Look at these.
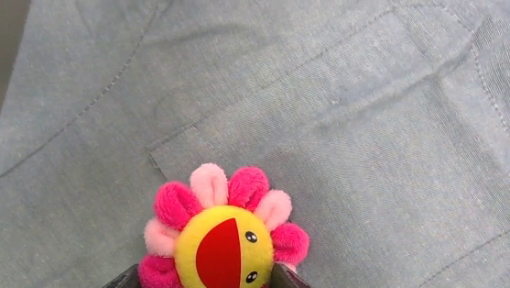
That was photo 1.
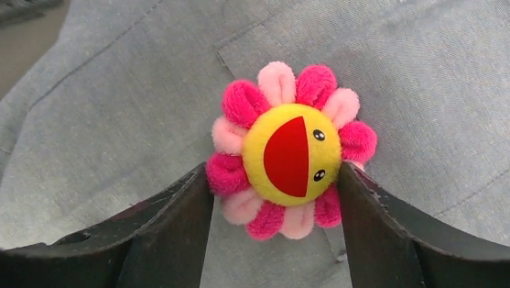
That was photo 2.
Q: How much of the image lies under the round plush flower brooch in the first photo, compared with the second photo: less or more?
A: less
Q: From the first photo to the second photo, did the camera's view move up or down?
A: down
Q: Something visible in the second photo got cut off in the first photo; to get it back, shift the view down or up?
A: down
